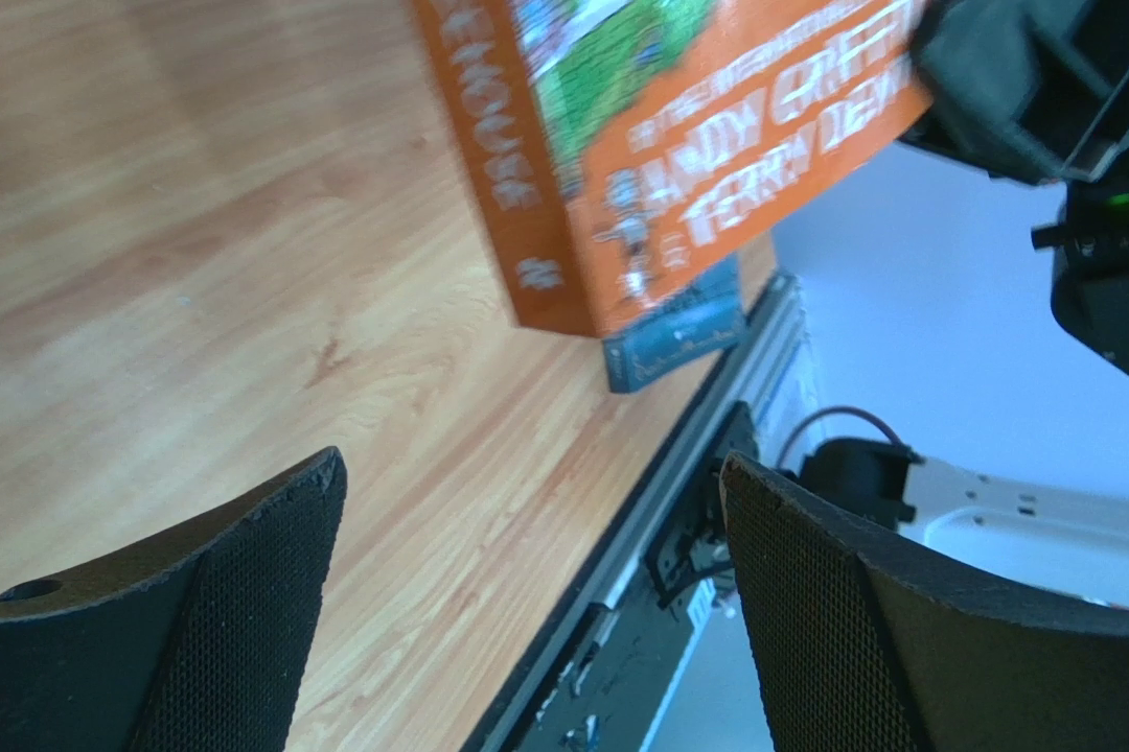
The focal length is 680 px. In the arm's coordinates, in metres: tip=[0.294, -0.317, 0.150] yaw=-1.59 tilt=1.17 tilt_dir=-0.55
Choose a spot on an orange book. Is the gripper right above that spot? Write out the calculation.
Orange book: pixel (641, 141)
Where the gripper would land: (225, 443)
Error right in the image: about -0.002 m
Error up in the image: about 0.065 m
Image right, in the arm's axes = (cos(yaw), sin(yaw)) = (cos(-1.59), sin(-1.59)) = (-0.019, -1.000)
Image up, in the arm's axes = (-sin(yaw), cos(yaw)) = (1.000, -0.019)
Move = error right * image right + error up * image up = -0.002 * (-0.019, -1.000) + 0.065 * (1.000, -0.019) = (0.065, 0.001) m
Target = tip + move = (0.294, -0.317) + (0.065, 0.001) = (0.359, -0.316) m
Distance to move = sqrt(0.065^2 + 0.001^2) = 0.065 m
Lined up (within 0.02 m)? 0.065 >= 0.02, so no
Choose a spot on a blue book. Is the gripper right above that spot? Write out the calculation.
Blue book: pixel (672, 326)
Where the gripper would land: (225, 443)
Error right in the image: about 0.302 m
Error up in the image: about 0.072 m
Image right, in the arm's axes = (cos(yaw), sin(yaw)) = (cos(-1.59), sin(-1.59)) = (-0.019, -1.000)
Image up, in the arm's axes = (-sin(yaw), cos(yaw)) = (1.000, -0.019)
Move = error right * image right + error up * image up = 0.302 * (-0.019, -1.000) + 0.072 * (1.000, -0.019) = (0.066, -0.303) m
Target = tip + move = (0.294, -0.317) + (0.066, -0.303) = (0.360, -0.620) m
Distance to move = sqrt(0.066^2 + (-0.303)^2) = 0.310 m
Lined up (within 0.02 m)? 0.310 >= 0.02, so no
